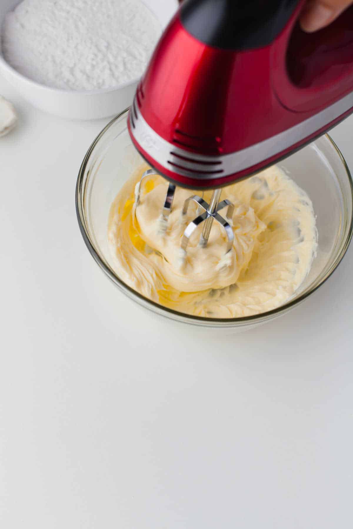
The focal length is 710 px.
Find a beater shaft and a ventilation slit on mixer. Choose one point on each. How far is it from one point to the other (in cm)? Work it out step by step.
Beater shaft: pixel (210, 218), depth ≈ 57.1 cm
Ventilation slit on mixer: pixel (196, 171), depth ≈ 43.7 cm
Difference across the image ≈ 2.5 cm
Depth difference = 57.1 - 43.7 = 13.4 cm
Total distance = sqrt(difference across the image^2 + depth difference^2) = sqrt(2.5^2 + 13.4^2) = 13.6 cm
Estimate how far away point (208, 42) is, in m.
0.402
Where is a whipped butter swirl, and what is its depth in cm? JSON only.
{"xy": [208, 268], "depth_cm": 59.0}
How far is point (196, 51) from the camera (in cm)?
40.5
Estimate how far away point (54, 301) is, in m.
0.629
